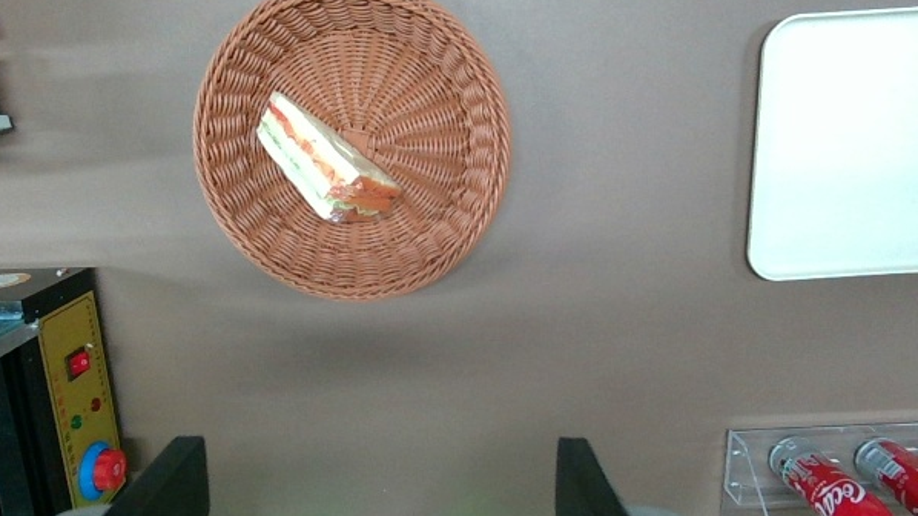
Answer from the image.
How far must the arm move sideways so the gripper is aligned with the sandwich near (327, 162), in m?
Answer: 0.07 m to the left, approximately.
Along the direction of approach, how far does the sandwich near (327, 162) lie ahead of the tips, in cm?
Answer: Around 35 cm forward.
